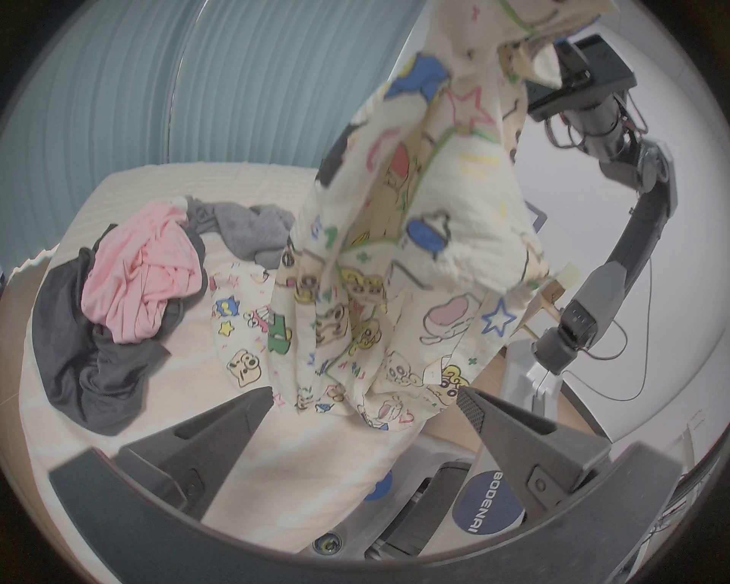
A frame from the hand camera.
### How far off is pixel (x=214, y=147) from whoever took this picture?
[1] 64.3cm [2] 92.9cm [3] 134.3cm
2

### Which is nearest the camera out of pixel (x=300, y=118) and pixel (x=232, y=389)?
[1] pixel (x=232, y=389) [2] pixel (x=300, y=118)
1

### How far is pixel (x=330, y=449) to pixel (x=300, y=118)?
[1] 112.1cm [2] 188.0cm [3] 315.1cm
2

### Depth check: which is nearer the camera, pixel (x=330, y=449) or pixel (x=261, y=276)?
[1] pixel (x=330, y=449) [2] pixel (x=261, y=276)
1

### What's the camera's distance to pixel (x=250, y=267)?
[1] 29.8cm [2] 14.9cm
1

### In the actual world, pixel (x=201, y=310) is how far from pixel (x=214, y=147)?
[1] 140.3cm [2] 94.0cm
1

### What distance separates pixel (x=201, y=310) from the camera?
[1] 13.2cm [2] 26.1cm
2

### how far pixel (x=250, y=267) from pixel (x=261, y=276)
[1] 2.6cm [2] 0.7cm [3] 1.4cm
1

